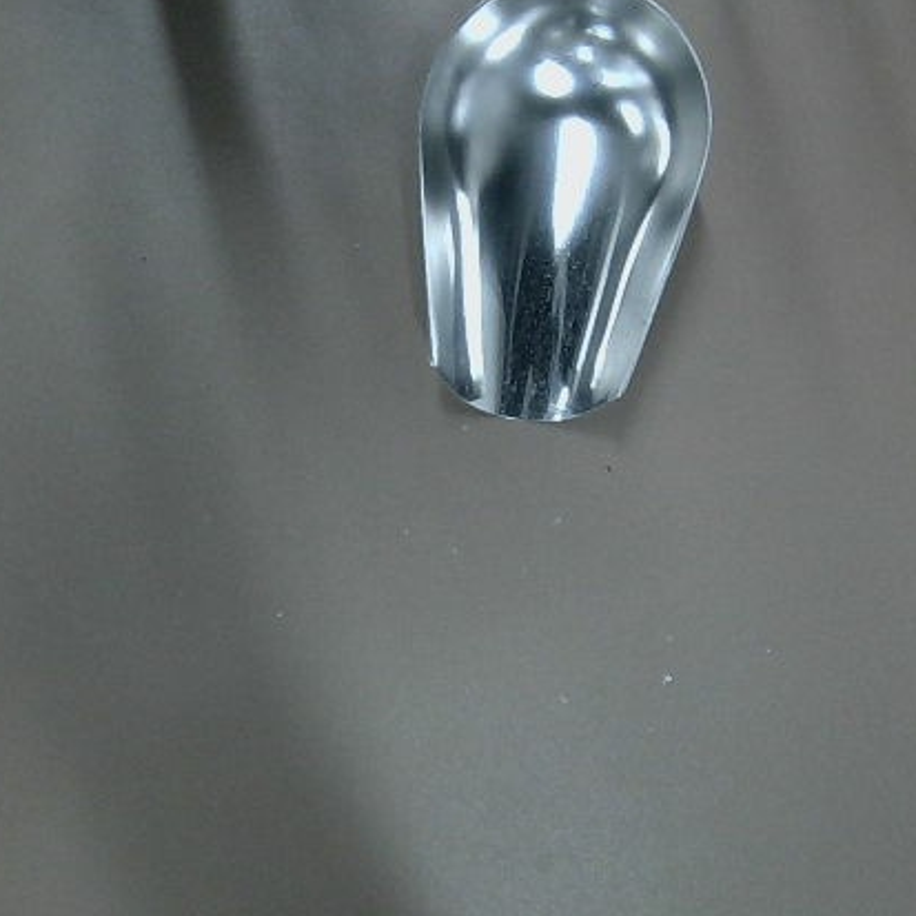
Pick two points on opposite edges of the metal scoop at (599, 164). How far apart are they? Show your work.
Real size ≈ 9.9 cm
Endpoints: (420, 164), (706, 164)
Size in pixels = 706 − 420 = 286 px
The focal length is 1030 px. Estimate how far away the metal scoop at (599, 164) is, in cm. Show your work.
Depth = focal length × real size / size in pixels = 1030 × 9.9 / 286 = 35.7 cm
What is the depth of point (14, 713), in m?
0.365
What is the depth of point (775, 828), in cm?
37.3
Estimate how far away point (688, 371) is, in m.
0.379
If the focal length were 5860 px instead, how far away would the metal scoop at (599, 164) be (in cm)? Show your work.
Depth = focal length × real size / size in pixels = 5860 × 9.9 / 286 = 202.8 cm
